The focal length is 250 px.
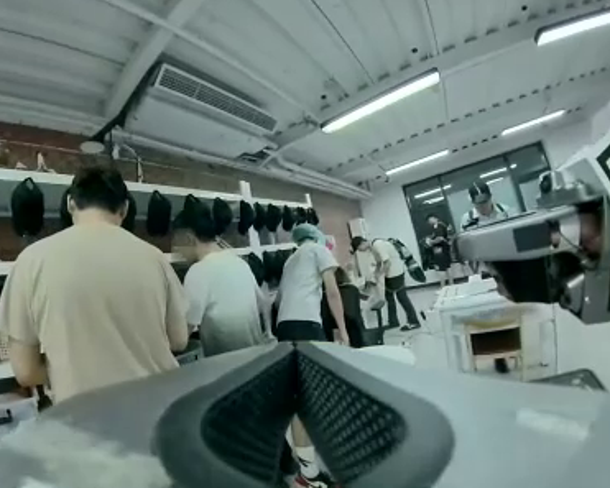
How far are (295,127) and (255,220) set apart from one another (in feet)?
4.92

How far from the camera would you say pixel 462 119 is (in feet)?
10.88

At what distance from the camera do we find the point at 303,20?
1342 millimetres

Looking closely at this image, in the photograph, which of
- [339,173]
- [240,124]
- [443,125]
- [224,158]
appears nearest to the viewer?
[240,124]

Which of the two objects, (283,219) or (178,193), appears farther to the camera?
(283,219)

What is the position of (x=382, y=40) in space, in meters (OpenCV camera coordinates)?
(0.679, -1.676, 1.638)

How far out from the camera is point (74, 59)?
1.03 meters

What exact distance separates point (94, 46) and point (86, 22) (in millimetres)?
211

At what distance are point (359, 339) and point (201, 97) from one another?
2291 mm

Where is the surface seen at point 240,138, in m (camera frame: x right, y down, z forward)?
(-0.623, -1.030, 2.239)

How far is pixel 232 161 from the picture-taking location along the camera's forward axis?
259.8cm

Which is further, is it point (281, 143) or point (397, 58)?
point (281, 143)

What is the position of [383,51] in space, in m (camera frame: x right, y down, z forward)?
(0.733, -1.682, 1.784)

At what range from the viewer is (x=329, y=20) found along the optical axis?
138.0 centimetres

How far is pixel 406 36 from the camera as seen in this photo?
5.326 feet

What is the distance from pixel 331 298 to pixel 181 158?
1.95 m

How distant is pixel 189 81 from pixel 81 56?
0.83 m

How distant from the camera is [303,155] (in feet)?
12.17

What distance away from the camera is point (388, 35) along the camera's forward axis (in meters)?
1.59

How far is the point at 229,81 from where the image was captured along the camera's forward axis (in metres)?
1.81

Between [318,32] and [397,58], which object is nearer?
[318,32]

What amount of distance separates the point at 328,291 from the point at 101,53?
2.26 m

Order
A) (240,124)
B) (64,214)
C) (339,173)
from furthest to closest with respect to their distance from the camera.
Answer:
(339,173) > (240,124) > (64,214)
